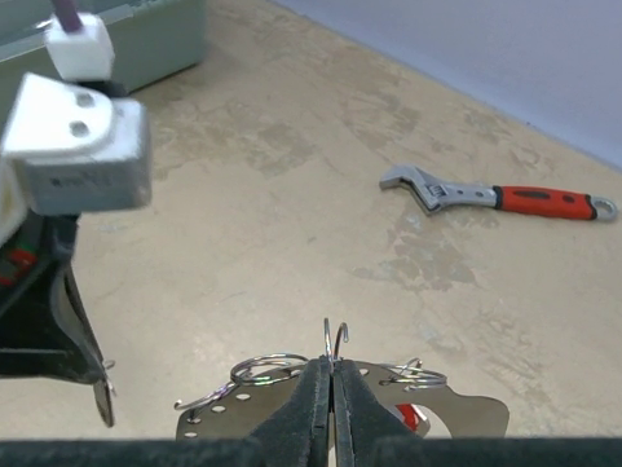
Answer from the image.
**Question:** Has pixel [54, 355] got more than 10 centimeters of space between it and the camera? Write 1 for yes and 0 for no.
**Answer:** 1

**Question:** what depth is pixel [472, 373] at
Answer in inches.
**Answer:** It's 17.8 inches away.

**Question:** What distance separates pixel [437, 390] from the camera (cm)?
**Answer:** That's 17.1 centimeters.

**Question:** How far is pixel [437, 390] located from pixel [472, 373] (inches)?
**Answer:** I'd say 11.9 inches.

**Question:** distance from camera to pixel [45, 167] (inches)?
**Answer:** About 7.5 inches from the camera.

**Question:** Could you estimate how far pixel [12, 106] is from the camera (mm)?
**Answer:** Estimated at 574 millimeters.

